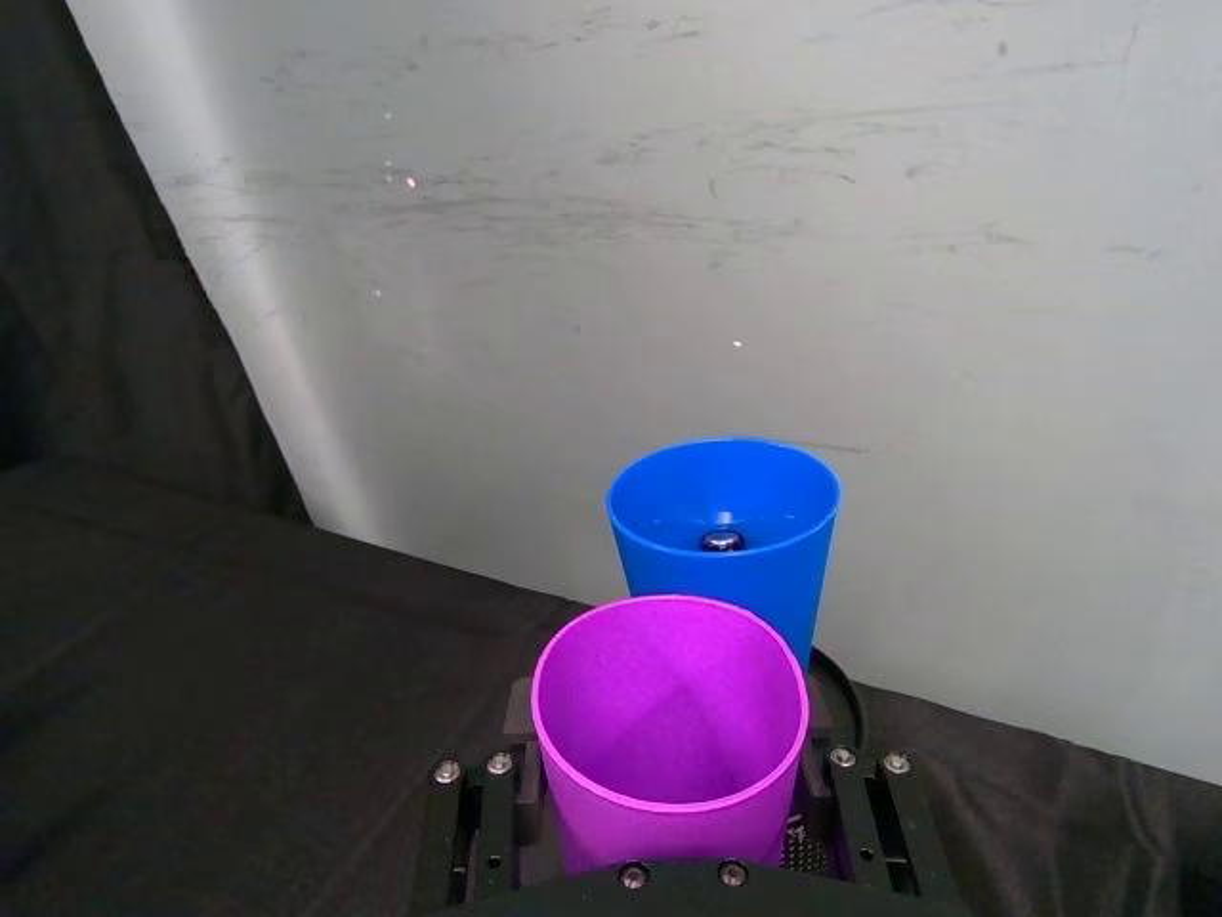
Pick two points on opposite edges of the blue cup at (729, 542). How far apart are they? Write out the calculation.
Actual size ≈ 6.0 cm
Edge pixels: (610, 520), (826, 561)
Size in pixels = √((826 − 610)² + (561 − 520)²) = 220 px
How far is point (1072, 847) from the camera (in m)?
0.285
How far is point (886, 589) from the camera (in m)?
0.701
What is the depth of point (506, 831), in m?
0.119
